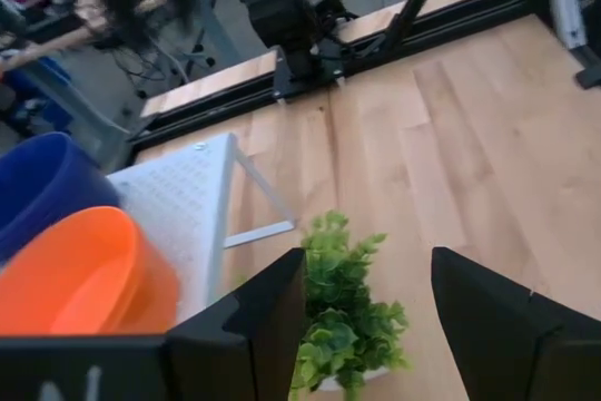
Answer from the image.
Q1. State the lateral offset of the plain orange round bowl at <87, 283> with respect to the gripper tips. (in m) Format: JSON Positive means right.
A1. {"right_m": -0.192}

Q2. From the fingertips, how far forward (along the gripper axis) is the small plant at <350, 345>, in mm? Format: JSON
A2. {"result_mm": 78}

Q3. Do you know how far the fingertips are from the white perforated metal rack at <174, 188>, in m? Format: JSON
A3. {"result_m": 0.262}

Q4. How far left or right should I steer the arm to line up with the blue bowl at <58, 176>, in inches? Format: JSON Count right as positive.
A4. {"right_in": -8.7}

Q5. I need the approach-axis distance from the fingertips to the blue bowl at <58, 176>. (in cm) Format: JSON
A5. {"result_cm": 16.1}

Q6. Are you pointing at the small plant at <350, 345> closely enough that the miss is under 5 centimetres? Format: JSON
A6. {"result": false}

